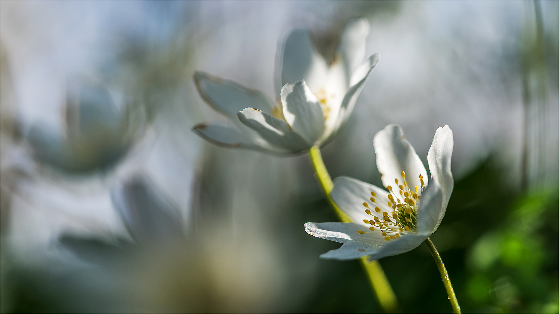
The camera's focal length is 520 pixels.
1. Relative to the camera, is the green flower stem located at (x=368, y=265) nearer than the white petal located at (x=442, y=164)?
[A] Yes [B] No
B
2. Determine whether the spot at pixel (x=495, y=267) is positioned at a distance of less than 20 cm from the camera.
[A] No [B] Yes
B
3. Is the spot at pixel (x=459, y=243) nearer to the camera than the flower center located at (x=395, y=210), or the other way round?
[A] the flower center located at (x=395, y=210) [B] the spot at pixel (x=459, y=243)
A
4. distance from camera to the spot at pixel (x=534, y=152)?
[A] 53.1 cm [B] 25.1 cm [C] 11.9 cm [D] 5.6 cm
C
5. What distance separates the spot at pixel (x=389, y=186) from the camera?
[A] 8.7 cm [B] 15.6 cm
A
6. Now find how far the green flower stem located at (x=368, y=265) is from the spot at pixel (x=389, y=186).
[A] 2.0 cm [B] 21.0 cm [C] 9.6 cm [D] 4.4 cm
A
